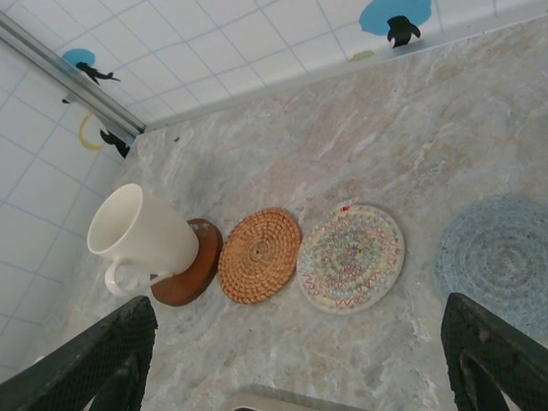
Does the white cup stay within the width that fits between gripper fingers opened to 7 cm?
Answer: No.
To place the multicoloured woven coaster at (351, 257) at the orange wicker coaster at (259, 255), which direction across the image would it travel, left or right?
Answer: left
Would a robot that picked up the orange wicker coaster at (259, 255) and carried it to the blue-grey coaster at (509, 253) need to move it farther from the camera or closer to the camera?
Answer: closer
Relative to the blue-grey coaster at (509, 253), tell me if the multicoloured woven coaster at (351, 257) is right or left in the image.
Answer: left
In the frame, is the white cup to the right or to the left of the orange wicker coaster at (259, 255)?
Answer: left
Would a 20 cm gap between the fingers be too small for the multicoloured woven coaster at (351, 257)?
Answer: No.
